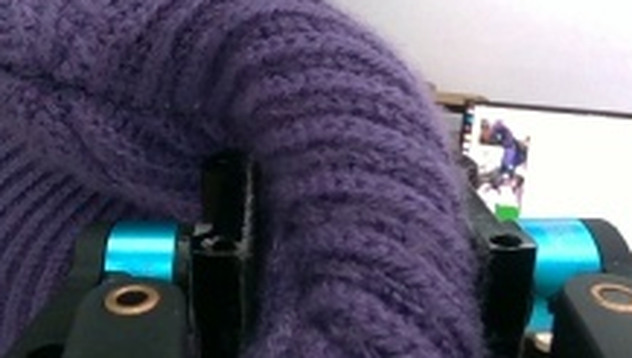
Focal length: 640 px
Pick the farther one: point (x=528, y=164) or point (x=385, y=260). point (x=528, y=164)
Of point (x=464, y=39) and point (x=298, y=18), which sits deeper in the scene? point (x=464, y=39)
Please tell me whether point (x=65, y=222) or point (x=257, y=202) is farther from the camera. point (x=65, y=222)
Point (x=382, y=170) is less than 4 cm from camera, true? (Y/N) N
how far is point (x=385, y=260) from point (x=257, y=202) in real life 2.2 cm
